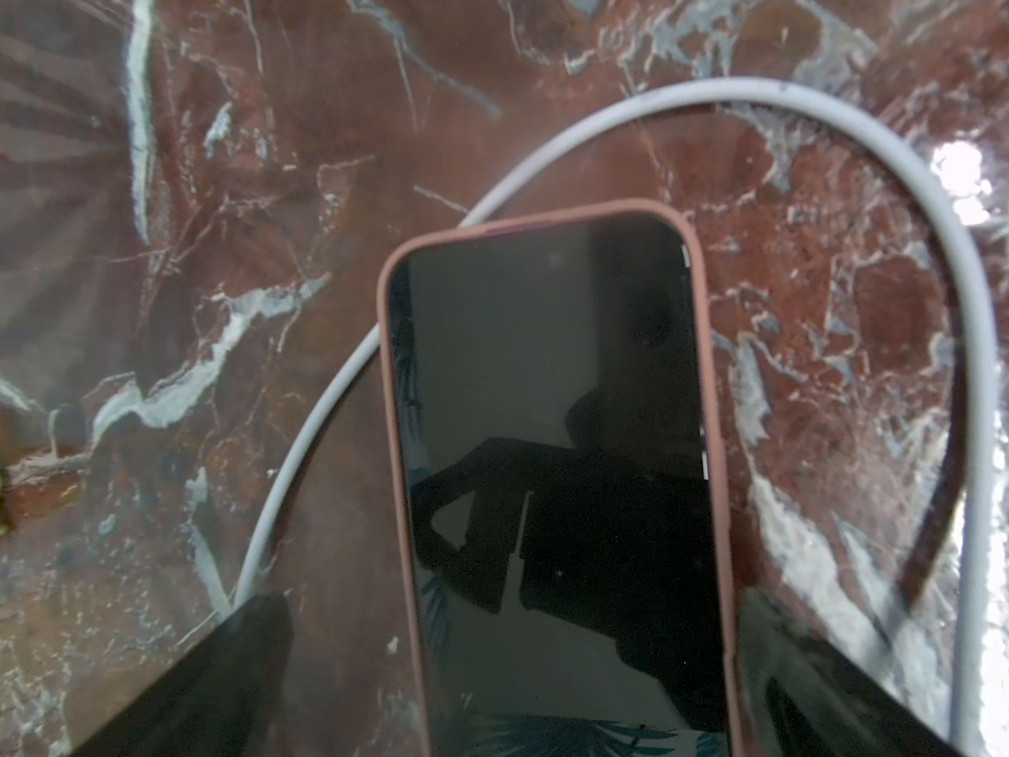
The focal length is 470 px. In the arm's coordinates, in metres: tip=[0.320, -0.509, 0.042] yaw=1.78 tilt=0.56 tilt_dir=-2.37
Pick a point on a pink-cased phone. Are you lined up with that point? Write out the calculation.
Pink-cased phone: pixel (633, 205)
Spot straight below the gripper: (532, 569)
Offset right in the picture ≈ 0.023 m
Offset up in the picture ≈ 0.080 m
Picture right, in the arm's axes = (cos(yaw), sin(yaw)) = (cos(1.78), sin(1.78)) = (-0.208, 0.978)
Picture up, in the arm's axes = (-sin(yaw), cos(yaw)) = (-0.978, -0.208)
Move = offset right * picture right + offset up * picture up = 0.023 * (-0.208, 0.978) + 0.080 * (-0.978, -0.208) = (-0.083, 0.006) m
Target = tip + move = (0.320, -0.509) + (-0.083, 0.006) = (0.237, -0.503) m
Length of the move = sqrt((-0.083)^2 + 0.006^2) = 0.083 m
Lined up (within 0.02 m)? 0.083 >= 0.02, so no
